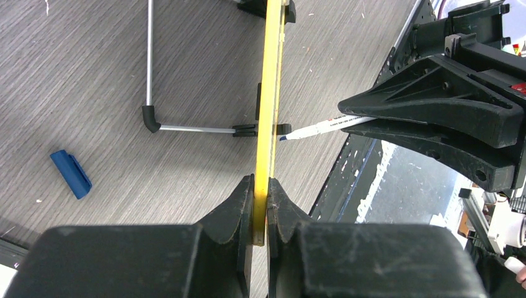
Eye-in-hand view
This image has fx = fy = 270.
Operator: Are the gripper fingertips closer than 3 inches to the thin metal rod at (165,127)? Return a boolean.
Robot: False
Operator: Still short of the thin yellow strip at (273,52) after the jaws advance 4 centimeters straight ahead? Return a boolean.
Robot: False
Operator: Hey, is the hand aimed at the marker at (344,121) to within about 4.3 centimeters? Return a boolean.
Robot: False
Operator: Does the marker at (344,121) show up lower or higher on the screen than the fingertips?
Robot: Higher
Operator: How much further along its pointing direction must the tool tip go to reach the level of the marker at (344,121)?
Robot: 81 millimeters
